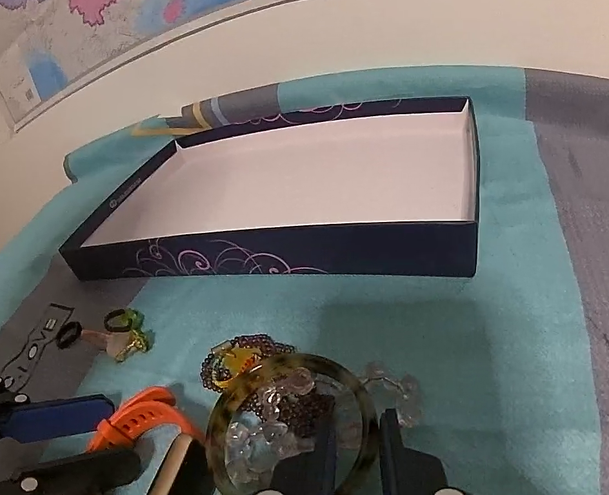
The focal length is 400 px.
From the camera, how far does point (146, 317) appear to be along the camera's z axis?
0.729ft

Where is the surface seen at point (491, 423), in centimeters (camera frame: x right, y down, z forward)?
(6.4, 5.9, 11.4)

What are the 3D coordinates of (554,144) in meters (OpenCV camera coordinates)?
(0.187, -0.089, 0.256)

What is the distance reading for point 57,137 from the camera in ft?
2.017

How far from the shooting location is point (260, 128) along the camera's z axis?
1.210 ft

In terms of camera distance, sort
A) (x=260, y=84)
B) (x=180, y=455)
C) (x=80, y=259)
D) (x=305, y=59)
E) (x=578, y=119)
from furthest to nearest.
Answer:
(x=260, y=84) > (x=305, y=59) > (x=578, y=119) > (x=80, y=259) > (x=180, y=455)

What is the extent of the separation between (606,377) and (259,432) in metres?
0.134

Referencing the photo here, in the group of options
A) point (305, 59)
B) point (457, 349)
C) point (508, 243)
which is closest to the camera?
point (457, 349)

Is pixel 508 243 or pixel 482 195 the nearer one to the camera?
pixel 508 243

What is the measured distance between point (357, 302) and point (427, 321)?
0.114ft

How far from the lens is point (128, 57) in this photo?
1.544 ft

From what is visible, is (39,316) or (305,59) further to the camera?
(305,59)

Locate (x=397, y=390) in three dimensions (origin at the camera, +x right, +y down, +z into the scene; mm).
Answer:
(34, 53, 137)

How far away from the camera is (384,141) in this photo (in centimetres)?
31.5

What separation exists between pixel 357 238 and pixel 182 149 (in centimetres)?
29.6

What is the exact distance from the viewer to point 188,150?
40.6cm

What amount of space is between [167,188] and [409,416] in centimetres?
32.2

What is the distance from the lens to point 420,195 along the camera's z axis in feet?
0.782

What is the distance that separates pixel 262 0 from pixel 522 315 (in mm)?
403

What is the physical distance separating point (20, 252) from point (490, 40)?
1.897 feet

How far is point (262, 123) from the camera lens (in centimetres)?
36.6

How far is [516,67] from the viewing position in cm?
31.5

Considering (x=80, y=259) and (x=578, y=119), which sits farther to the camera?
(x=578, y=119)
